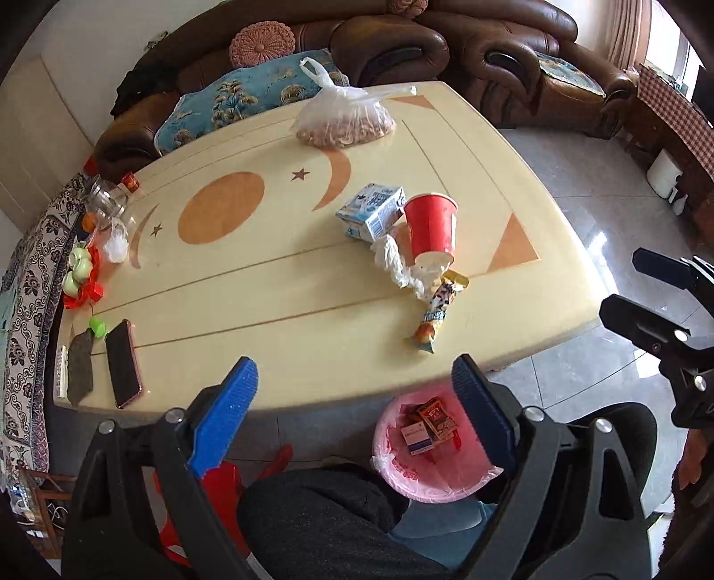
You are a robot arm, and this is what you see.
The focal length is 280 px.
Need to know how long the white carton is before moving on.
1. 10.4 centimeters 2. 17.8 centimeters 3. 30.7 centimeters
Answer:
1
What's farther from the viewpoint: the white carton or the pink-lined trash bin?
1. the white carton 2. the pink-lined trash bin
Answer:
2
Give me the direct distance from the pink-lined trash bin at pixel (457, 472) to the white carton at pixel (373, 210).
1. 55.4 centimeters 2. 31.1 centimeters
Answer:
1
